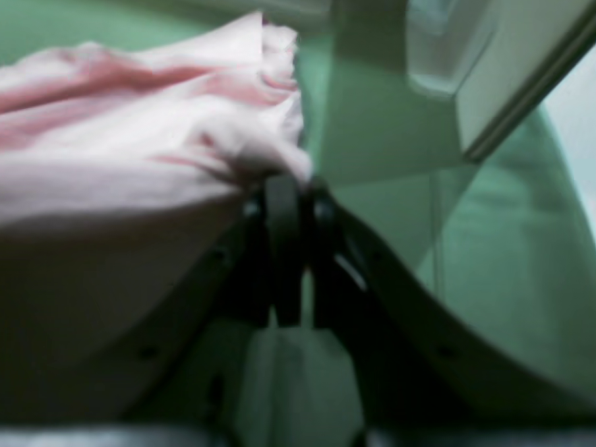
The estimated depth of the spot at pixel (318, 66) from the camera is 44.0 cm.
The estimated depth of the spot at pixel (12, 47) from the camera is 39.4 cm.
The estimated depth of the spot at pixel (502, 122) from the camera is 35.5 cm.
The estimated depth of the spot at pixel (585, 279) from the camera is 34.1 cm.
